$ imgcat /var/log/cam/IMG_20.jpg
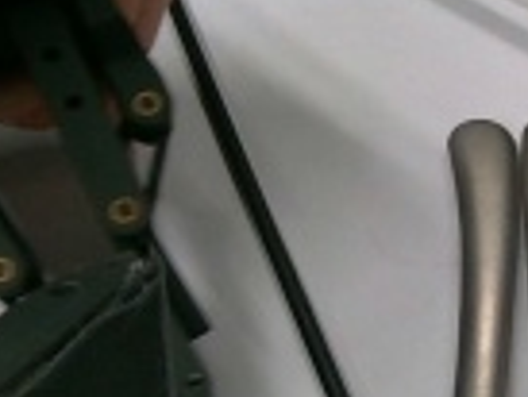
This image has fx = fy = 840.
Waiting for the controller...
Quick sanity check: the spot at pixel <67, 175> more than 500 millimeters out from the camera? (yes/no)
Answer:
no
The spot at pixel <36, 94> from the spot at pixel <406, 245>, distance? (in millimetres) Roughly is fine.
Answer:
91
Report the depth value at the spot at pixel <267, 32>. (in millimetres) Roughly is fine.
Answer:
300
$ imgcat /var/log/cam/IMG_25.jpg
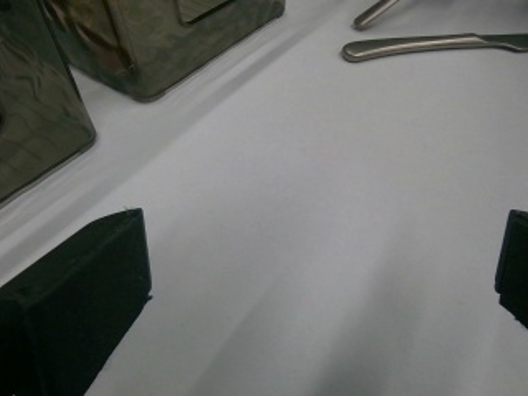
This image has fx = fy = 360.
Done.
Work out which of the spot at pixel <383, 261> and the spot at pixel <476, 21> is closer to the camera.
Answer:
spot at pixel <383, 261>
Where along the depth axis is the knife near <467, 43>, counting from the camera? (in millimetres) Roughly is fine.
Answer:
256
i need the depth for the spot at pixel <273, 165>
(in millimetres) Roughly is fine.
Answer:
183
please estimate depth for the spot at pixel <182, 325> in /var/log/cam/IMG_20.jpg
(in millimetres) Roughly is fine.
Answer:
194
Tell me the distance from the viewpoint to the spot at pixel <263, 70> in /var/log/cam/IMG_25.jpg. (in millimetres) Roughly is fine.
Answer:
235
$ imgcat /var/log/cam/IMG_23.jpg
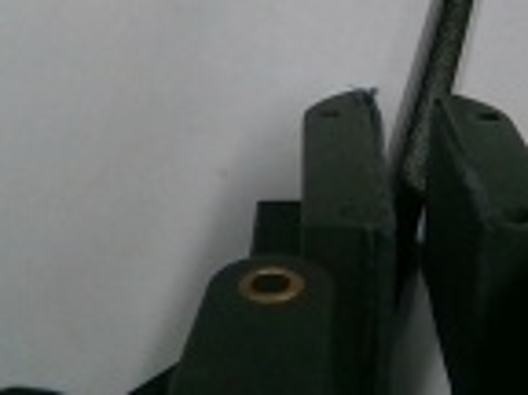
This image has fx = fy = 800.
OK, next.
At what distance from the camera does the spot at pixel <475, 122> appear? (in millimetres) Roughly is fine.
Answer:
89
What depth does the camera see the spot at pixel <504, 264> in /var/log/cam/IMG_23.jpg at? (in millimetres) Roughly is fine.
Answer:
72
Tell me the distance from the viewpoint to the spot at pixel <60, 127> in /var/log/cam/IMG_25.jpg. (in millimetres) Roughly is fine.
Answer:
171
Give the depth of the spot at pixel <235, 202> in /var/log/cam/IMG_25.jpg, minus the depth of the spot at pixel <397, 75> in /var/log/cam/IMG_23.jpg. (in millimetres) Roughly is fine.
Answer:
45
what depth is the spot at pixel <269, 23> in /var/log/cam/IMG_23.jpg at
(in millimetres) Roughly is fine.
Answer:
127
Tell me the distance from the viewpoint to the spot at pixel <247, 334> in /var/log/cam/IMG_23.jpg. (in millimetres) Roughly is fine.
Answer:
63
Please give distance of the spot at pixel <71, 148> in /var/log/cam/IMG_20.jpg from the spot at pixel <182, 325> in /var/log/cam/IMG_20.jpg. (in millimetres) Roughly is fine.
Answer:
44
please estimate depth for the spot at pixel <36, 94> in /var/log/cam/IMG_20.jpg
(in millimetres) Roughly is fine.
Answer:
203
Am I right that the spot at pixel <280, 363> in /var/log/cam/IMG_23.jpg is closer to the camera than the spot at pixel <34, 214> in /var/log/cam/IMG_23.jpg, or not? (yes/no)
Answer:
yes
